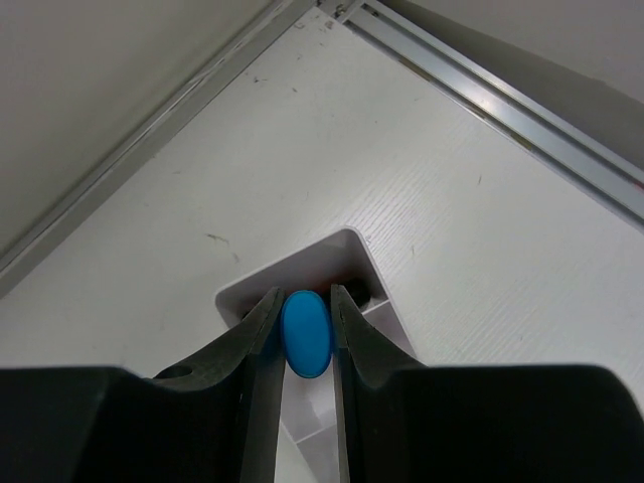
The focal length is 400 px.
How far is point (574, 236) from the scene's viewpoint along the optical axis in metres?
0.35

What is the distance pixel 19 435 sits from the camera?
31mm

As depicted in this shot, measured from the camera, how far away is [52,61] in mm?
333

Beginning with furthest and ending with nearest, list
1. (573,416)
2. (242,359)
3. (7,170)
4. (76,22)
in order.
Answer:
(7,170), (76,22), (242,359), (573,416)

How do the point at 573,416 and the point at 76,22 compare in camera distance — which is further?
the point at 76,22

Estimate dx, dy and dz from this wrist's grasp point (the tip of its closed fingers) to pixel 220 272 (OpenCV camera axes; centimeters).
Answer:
(-9.2, 0.7, 22.7)

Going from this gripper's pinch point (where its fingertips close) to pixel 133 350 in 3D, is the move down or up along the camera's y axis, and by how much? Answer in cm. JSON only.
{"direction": "down", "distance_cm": 7.9}

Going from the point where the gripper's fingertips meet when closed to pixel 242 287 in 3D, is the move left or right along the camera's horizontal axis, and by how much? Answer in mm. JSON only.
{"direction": "left", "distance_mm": 43}

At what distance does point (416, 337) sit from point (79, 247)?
1.118 feet

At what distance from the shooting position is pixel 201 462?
51mm

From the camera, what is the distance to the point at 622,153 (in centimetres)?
38.0

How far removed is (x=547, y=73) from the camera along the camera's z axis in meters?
0.39

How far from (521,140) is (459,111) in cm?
6.6

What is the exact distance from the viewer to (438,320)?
34.2 cm

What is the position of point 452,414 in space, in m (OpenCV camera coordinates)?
(0.010, 0.013, 0.031)

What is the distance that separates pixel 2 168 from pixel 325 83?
1.052ft

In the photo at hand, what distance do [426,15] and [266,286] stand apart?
0.36 m

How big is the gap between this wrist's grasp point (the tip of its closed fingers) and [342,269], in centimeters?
13.4

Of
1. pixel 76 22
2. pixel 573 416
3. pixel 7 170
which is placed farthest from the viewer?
pixel 7 170

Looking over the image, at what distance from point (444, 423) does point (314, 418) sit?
32.4 centimetres

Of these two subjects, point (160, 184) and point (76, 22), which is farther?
point (160, 184)

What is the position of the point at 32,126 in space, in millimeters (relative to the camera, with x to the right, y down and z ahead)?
(-266, -108, 359)

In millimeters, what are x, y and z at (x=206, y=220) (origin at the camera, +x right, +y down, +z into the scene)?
(-115, -23, 392)

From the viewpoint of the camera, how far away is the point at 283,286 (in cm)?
26.0

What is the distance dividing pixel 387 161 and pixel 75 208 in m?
0.33

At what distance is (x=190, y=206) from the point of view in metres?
0.40

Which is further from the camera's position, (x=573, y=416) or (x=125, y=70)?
(x=125, y=70)
